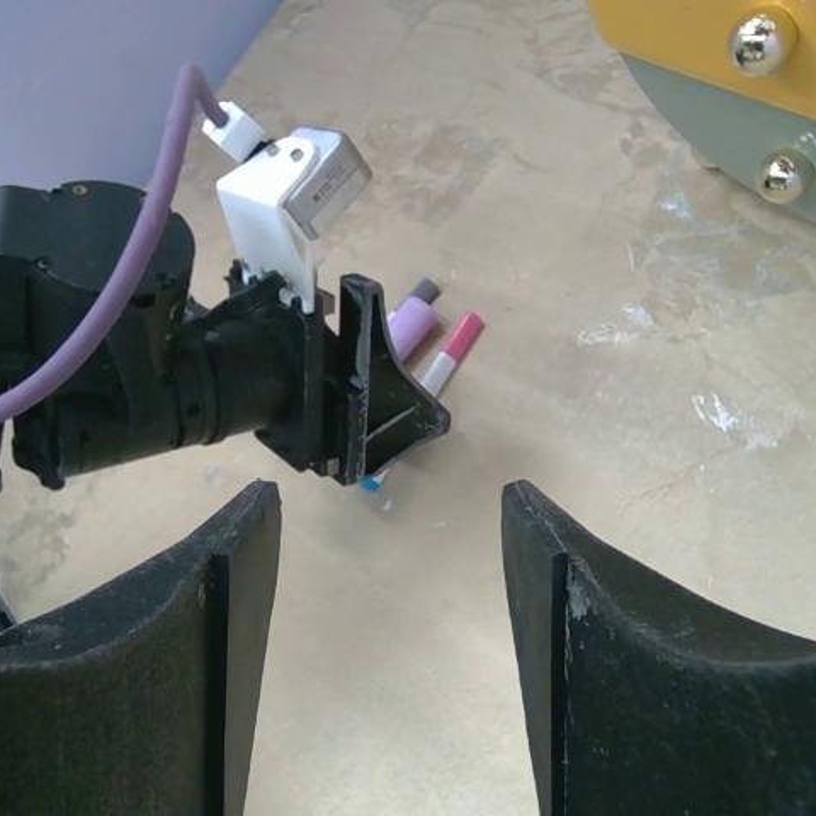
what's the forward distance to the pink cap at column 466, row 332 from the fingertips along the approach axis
23.5 centimetres

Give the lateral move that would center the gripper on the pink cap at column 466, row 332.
4.3 centimetres right

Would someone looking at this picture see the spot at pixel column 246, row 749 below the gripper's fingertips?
yes

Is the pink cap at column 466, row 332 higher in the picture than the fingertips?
yes

